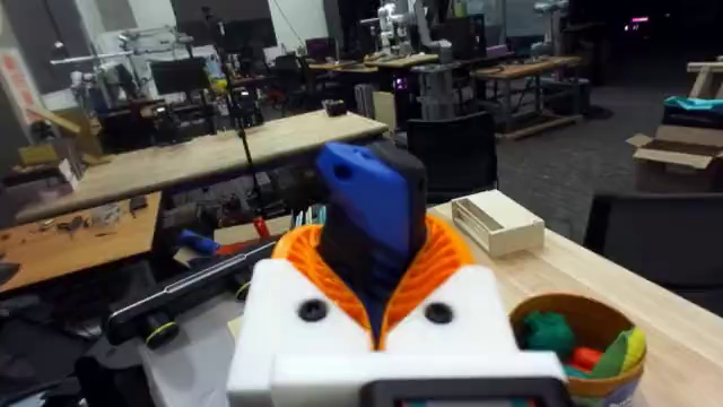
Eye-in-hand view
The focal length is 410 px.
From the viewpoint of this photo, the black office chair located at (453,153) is 72 in away.
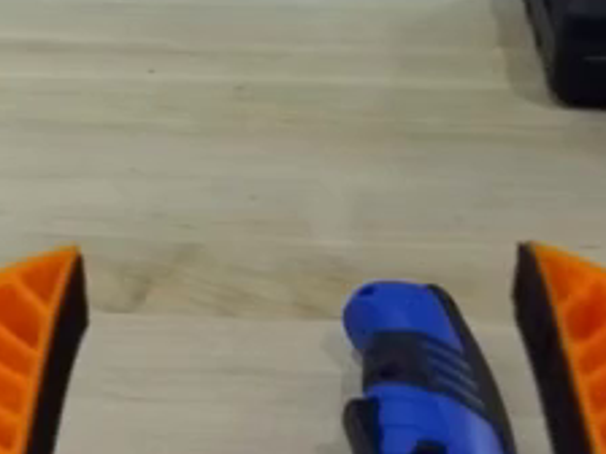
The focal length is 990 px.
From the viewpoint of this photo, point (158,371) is 15 in away.
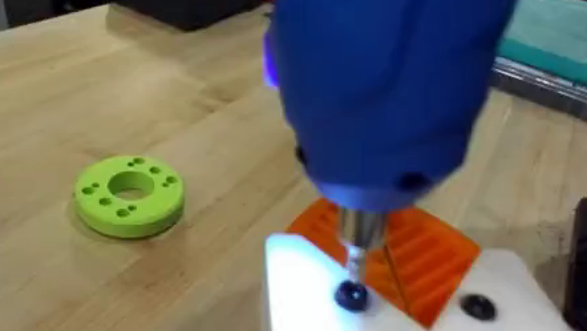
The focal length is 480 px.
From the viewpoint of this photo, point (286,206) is 17 in away.
